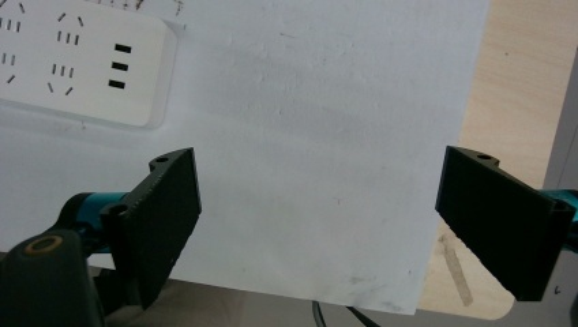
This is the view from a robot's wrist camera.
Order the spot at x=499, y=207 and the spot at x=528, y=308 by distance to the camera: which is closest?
the spot at x=499, y=207

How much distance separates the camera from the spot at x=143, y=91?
0.229 metres

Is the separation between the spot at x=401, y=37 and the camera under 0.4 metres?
yes

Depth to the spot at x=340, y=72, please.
0.268 metres

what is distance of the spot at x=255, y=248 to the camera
0.273 metres

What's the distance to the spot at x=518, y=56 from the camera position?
0.303 metres

